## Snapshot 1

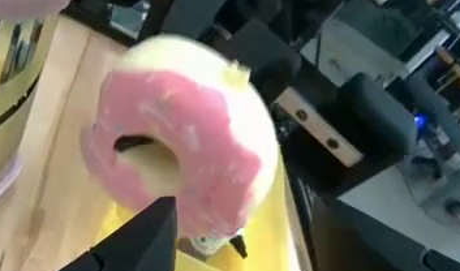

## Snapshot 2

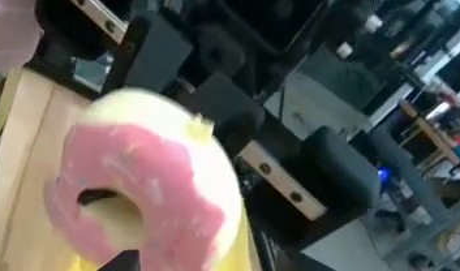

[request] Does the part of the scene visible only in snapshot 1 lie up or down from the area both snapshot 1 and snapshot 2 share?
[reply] down
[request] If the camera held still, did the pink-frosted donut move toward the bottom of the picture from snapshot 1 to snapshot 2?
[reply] yes
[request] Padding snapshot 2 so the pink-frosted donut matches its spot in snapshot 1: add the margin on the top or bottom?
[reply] bottom
